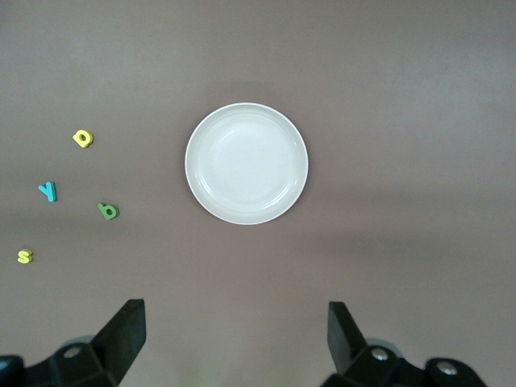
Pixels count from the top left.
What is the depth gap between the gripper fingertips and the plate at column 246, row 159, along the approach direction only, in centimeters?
36.9
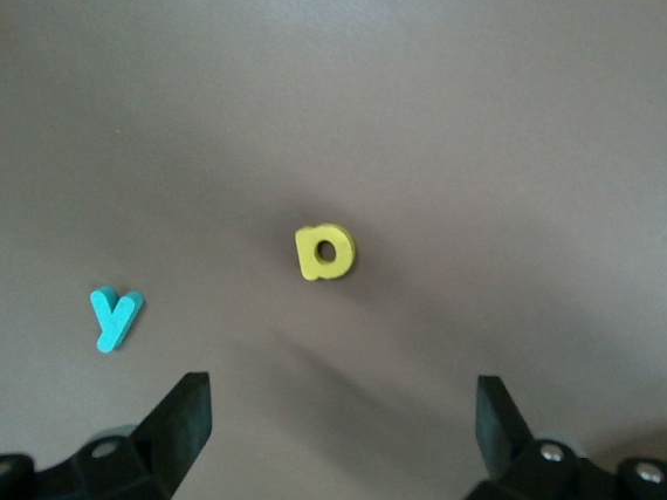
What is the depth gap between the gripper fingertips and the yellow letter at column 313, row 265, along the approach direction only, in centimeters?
5.0
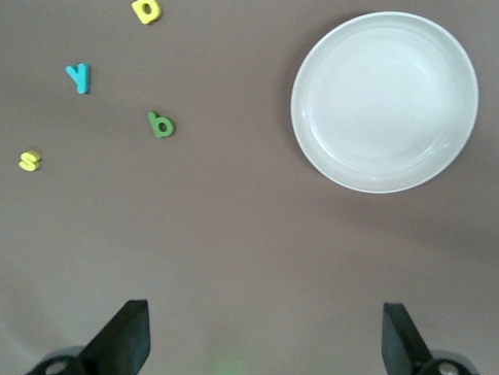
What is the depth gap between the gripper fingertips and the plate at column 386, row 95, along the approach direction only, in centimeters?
29.3
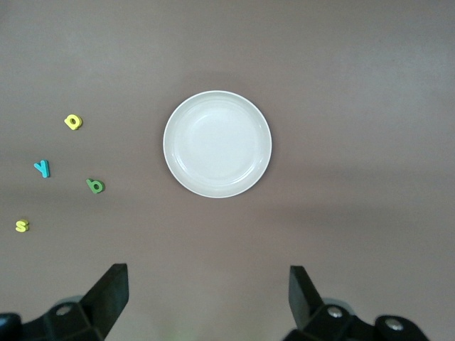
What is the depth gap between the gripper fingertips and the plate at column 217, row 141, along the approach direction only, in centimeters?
36.9
